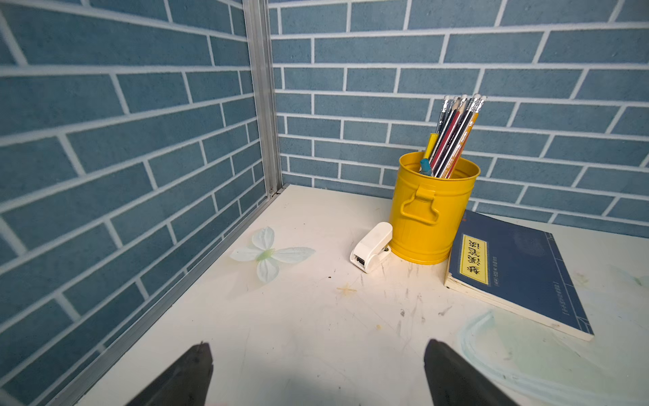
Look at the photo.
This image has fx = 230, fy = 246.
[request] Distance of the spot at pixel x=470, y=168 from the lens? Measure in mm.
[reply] about 288 mm
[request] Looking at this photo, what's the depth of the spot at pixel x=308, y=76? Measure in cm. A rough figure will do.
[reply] about 44 cm
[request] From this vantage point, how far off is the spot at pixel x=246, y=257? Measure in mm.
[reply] about 324 mm
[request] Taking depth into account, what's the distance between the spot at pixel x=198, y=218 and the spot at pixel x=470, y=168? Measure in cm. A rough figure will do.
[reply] about 40 cm
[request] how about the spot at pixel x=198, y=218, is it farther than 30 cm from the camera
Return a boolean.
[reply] true
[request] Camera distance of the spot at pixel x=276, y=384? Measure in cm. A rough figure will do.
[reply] about 20 cm
